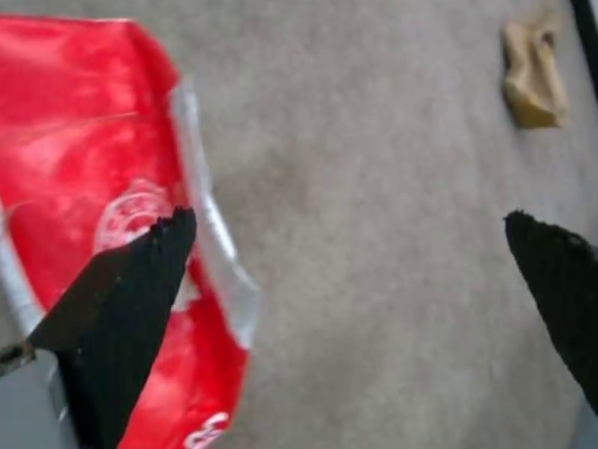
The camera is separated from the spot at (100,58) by 7.2 in.
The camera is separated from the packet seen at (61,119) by 6.9 in.
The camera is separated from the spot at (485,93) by 20.7 in.
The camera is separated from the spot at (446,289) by 14.8 in.
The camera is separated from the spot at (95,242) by 6.9 in.
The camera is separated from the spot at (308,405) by 9.8 in.
